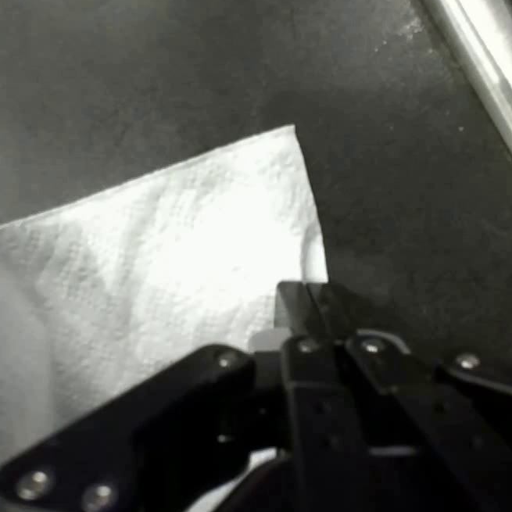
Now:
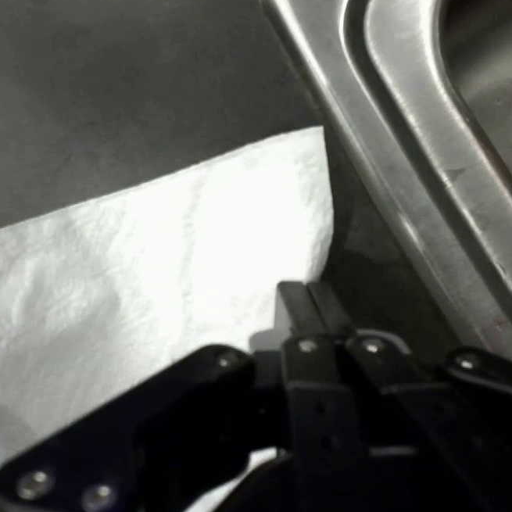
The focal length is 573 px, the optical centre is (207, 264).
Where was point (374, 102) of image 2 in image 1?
out of view
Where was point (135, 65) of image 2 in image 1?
[208, 15]
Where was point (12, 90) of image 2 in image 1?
[45, 49]
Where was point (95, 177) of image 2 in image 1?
[153, 161]
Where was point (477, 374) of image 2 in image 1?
on the gripper
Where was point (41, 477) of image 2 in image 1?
on the gripper
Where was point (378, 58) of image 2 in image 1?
out of view
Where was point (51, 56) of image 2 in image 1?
[98, 5]
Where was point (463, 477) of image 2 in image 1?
on the gripper
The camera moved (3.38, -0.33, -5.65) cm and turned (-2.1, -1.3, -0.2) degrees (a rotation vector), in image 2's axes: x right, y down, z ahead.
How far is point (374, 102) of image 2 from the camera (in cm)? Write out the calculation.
Match in image 1: out of view, so can't triangulate
Depth by eye ~ 21.6 cm
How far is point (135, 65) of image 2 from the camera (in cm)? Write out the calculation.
Match in image 1: (208, 15)
Lens distortion: small
Without the rotation = (208, 15) rotated by (2.1, 1.3, 0.2) degrees = (222, -10)
Shift in x = 222 - 135 = 87 px
Pixels from centre = 222 - 207 = 15 px
Depth = (focal length * move right - pixels from centre * move ahead) / shift = (573 * 3.38 - 15 * (-5.65)) / 87 = (1936.74 - (-84.75)) / 87 = 2021.49 / 87 = 23.2 cm
